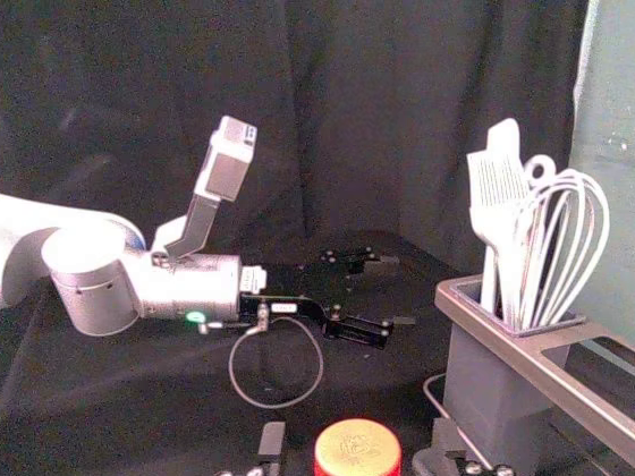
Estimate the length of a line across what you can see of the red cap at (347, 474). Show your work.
Real size ≈ 2.9 cm
Endpoints: (313, 474), (400, 474)
Apparent size = 400 − 313 = 87 px
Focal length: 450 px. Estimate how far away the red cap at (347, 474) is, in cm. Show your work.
Distance = focal length × real size ÷ apparent size = 450 × 2.9 ÷ 87 = 15.0 cm
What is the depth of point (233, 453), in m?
0.370
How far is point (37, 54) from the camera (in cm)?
62.6
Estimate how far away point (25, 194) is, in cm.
69.9
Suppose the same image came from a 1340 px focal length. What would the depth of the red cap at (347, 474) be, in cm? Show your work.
Distance = focal length × real size ÷ apparent size = 1340 × 2.9 ÷ 87 = 44.7 cm
